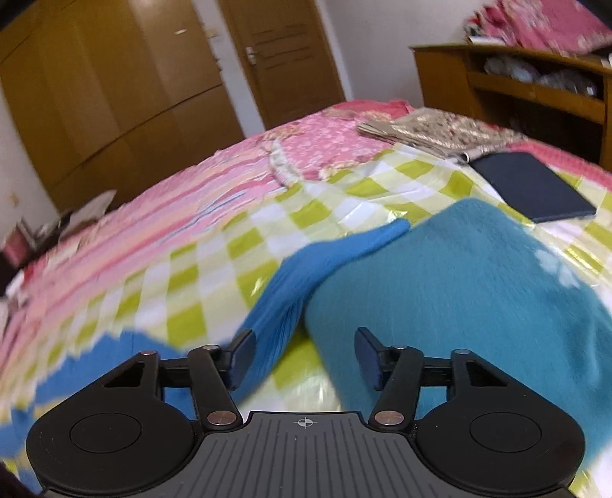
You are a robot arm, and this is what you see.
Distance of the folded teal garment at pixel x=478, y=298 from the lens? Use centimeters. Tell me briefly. 15.8 cm.
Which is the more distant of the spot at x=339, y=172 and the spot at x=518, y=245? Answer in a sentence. The spot at x=339, y=172, it's more distant.
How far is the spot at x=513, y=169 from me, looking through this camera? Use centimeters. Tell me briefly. Around 37.0 cm.
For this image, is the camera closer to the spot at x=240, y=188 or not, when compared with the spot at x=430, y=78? yep
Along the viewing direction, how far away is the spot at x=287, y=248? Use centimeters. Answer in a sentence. Its depth is about 37.5 cm.
